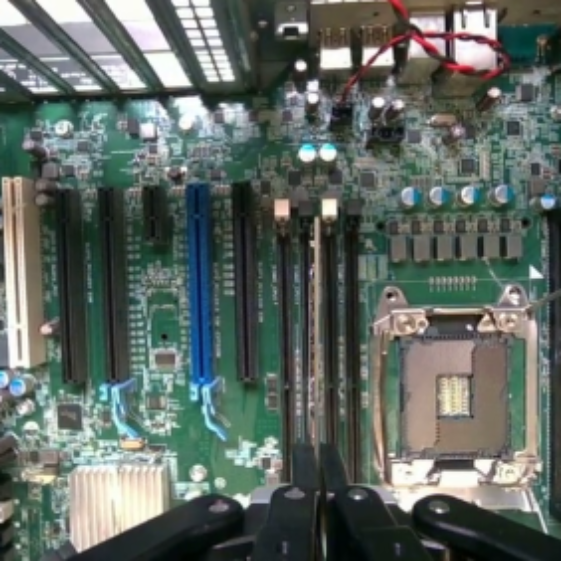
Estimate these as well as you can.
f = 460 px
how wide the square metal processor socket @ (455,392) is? 1.9 inches
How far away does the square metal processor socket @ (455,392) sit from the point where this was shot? 8.4 inches
